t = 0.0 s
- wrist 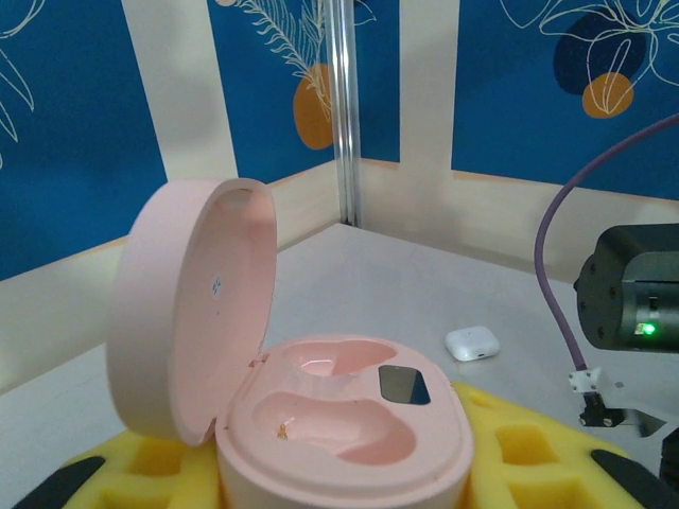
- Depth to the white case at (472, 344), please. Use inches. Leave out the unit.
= 19.4
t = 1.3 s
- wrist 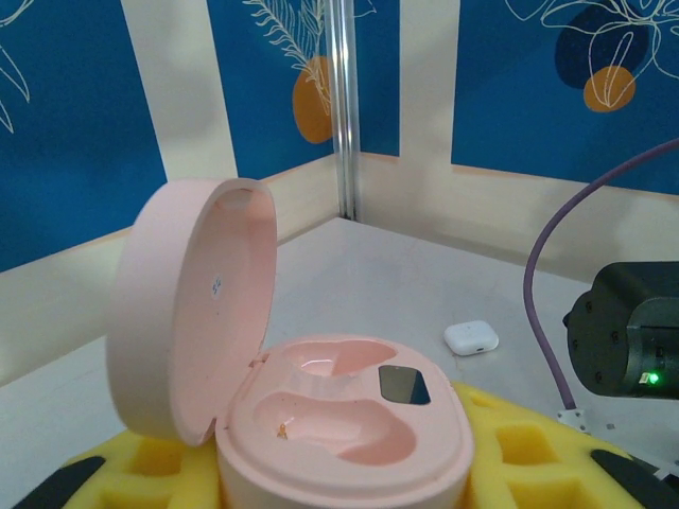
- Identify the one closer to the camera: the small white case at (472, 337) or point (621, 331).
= point (621, 331)
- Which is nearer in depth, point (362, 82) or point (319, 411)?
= point (319, 411)
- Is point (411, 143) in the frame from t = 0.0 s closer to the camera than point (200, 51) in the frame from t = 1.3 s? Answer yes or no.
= no
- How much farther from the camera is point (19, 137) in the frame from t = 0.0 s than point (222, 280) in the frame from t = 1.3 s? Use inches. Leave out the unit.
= 15.3
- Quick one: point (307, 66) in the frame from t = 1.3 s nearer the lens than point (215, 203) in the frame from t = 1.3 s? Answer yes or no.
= no
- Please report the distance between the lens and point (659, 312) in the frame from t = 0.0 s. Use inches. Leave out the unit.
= 8.5
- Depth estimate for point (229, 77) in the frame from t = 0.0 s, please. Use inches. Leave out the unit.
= 25.8
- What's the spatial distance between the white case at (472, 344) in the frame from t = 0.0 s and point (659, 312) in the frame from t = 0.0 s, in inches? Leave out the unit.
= 11.4
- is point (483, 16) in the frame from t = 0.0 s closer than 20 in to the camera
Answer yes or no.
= no
